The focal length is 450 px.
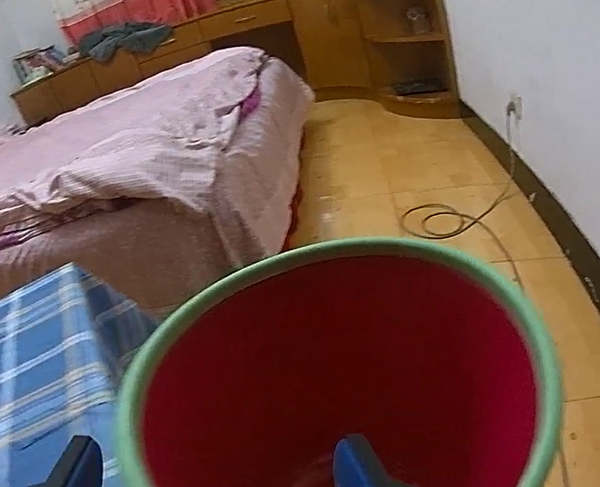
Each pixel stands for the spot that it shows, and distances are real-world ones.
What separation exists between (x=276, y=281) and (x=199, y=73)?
5.478 ft

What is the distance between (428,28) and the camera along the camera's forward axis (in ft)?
7.337

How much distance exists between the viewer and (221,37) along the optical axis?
9.342ft

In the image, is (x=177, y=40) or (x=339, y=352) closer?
(x=339, y=352)

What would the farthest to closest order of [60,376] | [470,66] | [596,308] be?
[470,66] → [596,308] → [60,376]

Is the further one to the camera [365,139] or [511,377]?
[365,139]

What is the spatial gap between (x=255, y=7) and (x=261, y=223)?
7.606 feet

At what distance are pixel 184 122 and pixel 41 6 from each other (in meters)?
3.184

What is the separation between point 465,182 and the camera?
1662 millimetres

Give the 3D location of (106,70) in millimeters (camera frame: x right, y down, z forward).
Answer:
(-1341, -1334, 2957)

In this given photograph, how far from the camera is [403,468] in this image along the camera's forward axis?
393mm

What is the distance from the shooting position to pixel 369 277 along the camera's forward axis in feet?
1.067

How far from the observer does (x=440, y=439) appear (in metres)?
0.358

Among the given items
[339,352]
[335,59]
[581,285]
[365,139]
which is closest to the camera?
[339,352]

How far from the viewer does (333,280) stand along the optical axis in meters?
0.331

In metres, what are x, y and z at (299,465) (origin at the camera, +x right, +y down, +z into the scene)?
(0.005, 0.210, 0.396)

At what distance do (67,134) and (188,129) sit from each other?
2.773 ft

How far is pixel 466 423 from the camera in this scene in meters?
0.326

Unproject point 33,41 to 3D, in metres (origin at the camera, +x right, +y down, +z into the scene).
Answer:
(-2.148, -1.880, 3.150)

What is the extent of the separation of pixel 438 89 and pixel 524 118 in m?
1.115

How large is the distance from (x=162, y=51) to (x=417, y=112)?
5.770 feet

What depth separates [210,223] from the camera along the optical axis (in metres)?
0.823

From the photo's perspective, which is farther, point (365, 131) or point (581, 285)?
point (365, 131)
